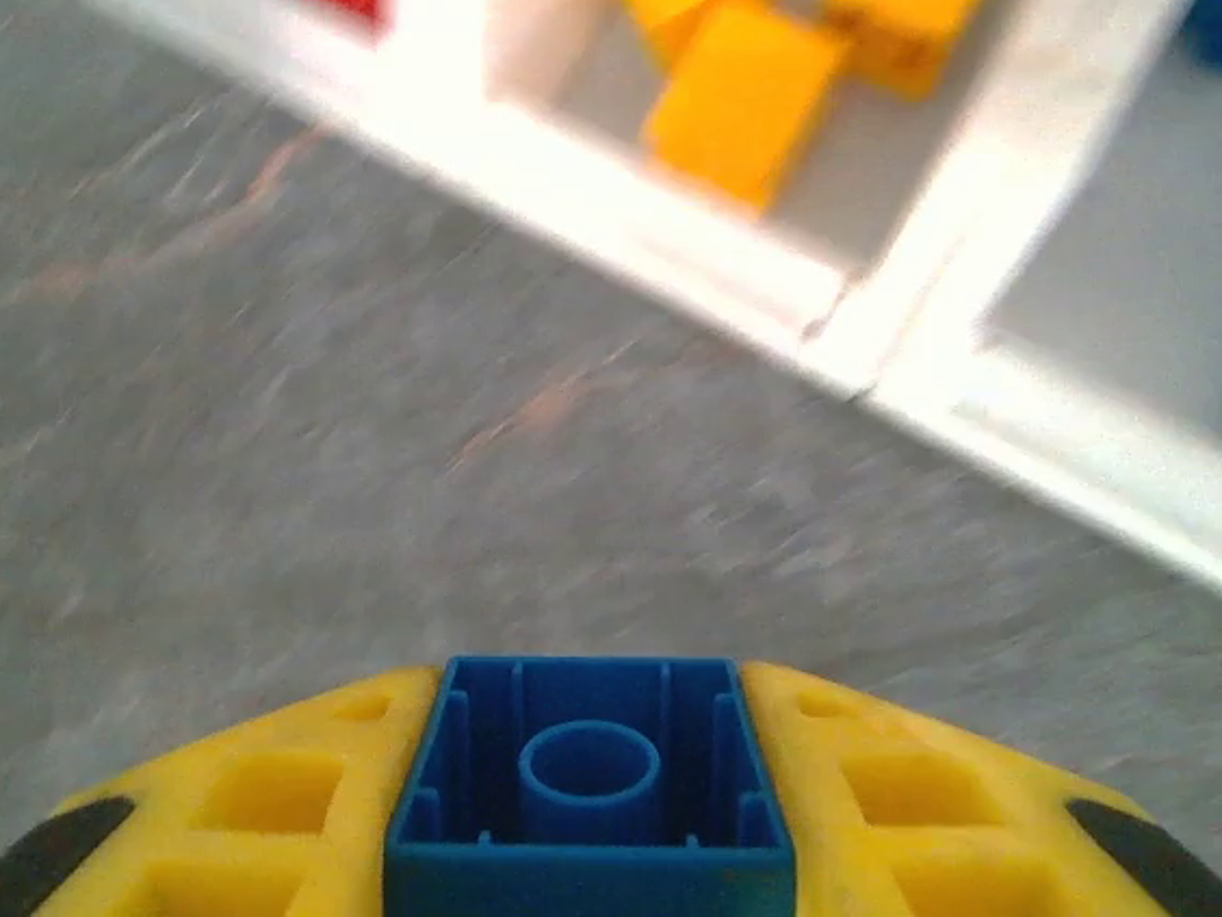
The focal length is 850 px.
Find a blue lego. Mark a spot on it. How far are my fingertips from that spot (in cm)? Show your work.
Where the fingertips would meet: at (597, 708), depth ≈ 9.3 cm
Blue lego: at (573, 748), depth ≈ 8.8 cm
Ahead = object depth - fingertip depth = 8.8 - 9.3 = -0.5 cm
Right of the fingertips ≈ -0.3 cm
Down from the fingertips ≈ 0.2 cm
Distance = √(ahead² + right² + down²) = √((-0.5)² + (-0.3)² + 0.2²) = 0.6 cm
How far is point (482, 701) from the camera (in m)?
0.09
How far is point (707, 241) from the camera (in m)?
0.19
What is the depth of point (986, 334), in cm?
16.8
